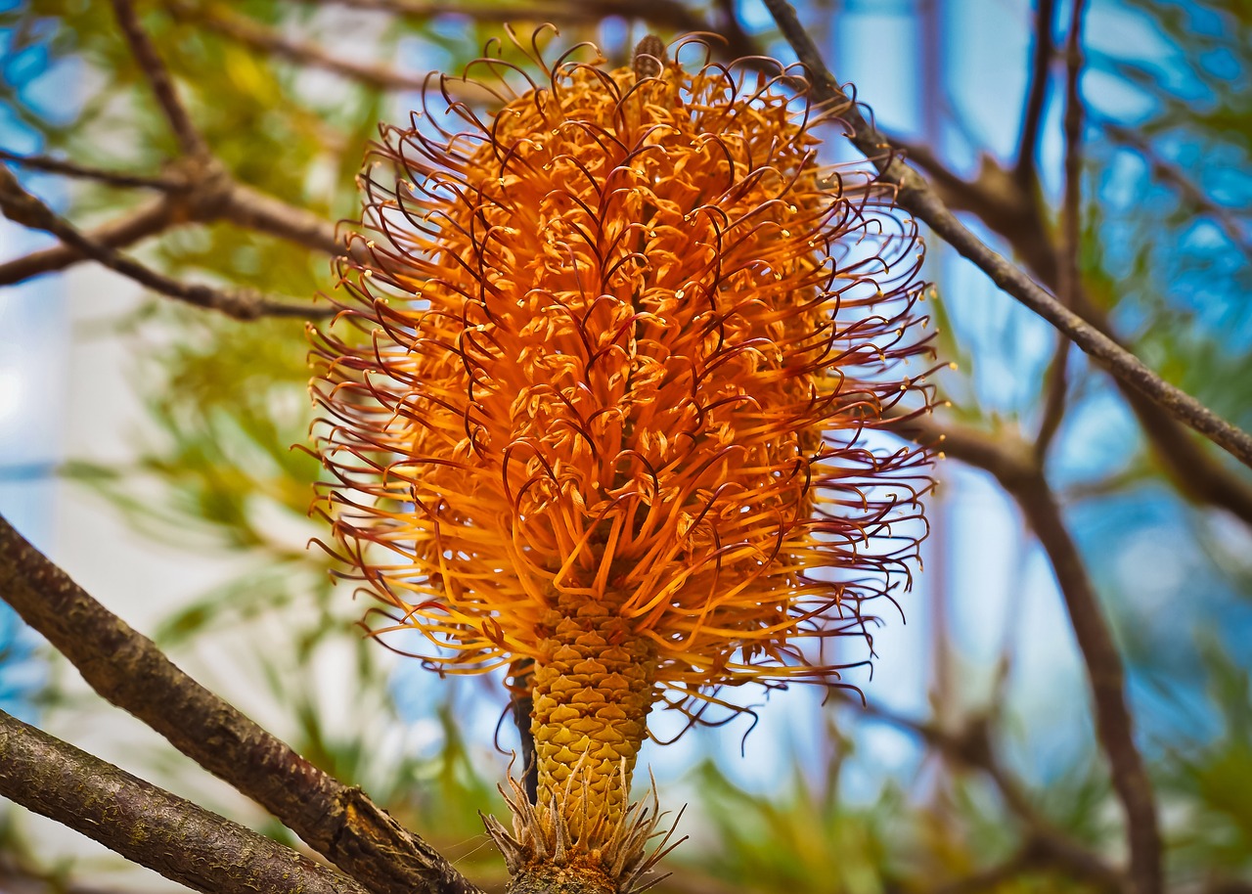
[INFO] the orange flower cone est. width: 9.4 centimeters
